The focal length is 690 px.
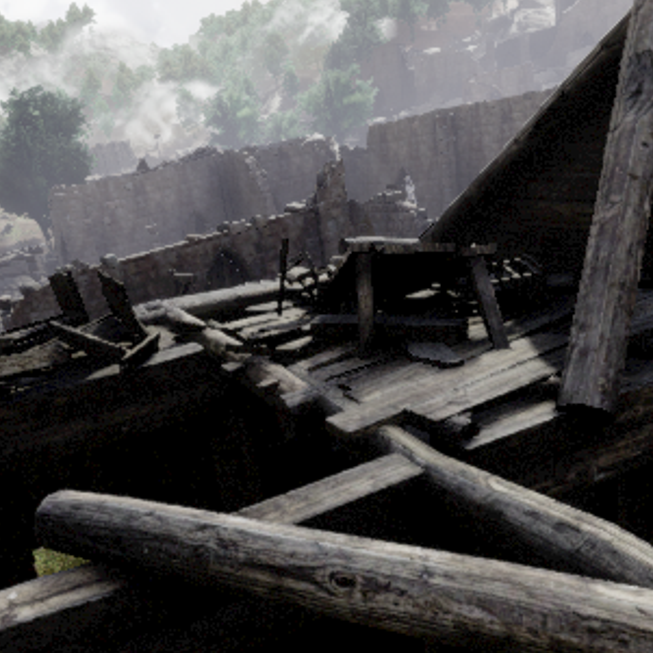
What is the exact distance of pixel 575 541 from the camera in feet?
13.0

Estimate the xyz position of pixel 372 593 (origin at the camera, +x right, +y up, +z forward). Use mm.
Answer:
(218, -1333, 3329)

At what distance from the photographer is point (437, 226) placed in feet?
37.8

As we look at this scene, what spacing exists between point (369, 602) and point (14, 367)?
5.37 metres

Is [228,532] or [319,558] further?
[228,532]

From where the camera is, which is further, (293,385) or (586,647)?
(293,385)

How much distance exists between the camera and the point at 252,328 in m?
9.74

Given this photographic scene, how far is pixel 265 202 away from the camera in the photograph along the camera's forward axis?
134 ft

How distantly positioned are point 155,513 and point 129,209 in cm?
3975

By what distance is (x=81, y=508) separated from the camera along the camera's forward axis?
4.35 metres

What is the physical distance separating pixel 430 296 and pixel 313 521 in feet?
17.3

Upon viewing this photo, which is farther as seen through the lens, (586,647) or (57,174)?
(57,174)

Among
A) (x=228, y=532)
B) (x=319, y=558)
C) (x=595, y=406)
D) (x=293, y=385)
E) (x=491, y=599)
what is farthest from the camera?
(x=293, y=385)

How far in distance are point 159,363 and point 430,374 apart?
3.32 metres

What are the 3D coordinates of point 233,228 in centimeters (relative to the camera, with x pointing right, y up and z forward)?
(-325, 313, 2381)

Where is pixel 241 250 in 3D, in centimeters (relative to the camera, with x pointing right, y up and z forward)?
(-302, 246, 2421)

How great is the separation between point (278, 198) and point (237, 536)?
145 ft

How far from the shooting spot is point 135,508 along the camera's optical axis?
4.19m

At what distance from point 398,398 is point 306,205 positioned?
67.4 feet

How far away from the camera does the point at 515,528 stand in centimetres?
431

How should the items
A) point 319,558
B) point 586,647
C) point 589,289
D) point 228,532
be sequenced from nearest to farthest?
point 586,647 < point 319,558 < point 228,532 < point 589,289

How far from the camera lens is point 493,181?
33.7 feet

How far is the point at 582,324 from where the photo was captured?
593 centimetres
